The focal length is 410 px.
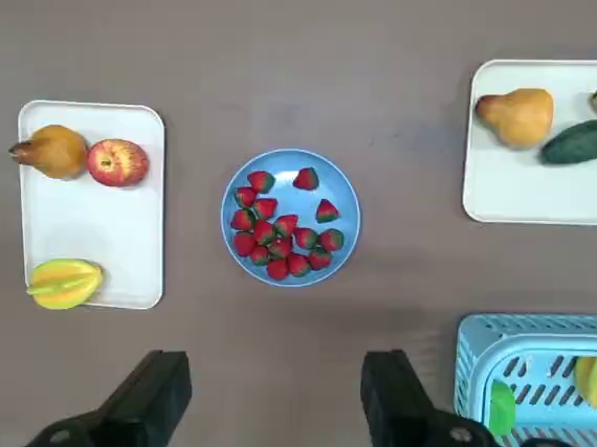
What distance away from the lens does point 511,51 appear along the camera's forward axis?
0.545 meters

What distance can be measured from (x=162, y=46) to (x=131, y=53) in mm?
48

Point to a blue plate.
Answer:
(338, 181)

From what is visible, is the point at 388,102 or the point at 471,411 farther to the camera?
the point at 388,102

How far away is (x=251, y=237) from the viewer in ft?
1.912

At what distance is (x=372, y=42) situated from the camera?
0.559m

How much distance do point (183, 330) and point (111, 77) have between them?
0.394m

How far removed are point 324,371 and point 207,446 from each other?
0.238 meters

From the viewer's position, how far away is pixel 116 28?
0.583m

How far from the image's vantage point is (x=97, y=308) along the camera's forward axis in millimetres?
644

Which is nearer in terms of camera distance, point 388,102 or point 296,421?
point 388,102

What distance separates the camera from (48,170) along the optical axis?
1.837 feet

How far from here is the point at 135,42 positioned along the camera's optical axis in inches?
23.00

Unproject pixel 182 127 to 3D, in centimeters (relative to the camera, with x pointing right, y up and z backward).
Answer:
(-16.9, 14.0, -59.6)

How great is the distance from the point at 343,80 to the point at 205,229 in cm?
29.5

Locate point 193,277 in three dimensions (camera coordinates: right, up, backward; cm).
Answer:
(-16.2, -8.4, -62.5)

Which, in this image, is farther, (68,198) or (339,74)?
(68,198)

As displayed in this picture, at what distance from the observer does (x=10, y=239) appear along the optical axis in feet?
2.101
